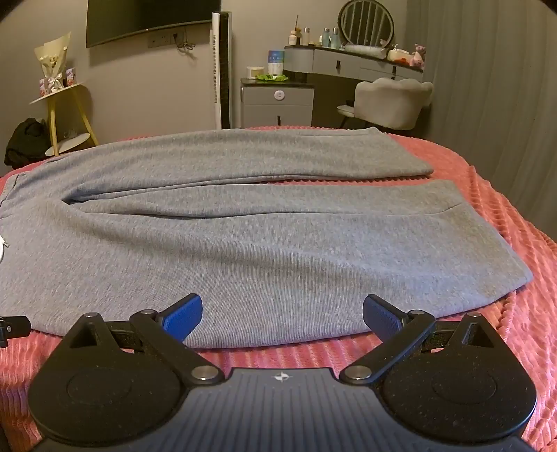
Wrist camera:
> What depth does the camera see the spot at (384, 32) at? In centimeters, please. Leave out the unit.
128.8
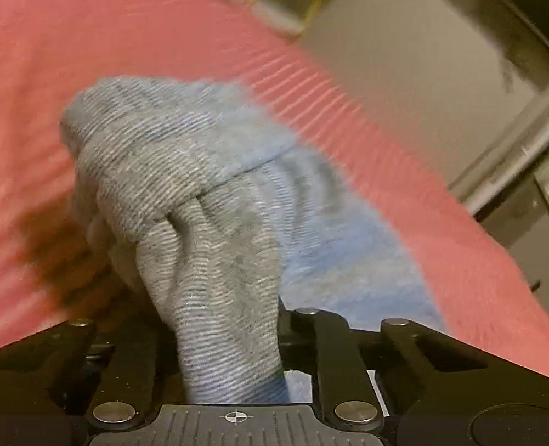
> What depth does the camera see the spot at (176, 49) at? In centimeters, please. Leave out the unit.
34.5
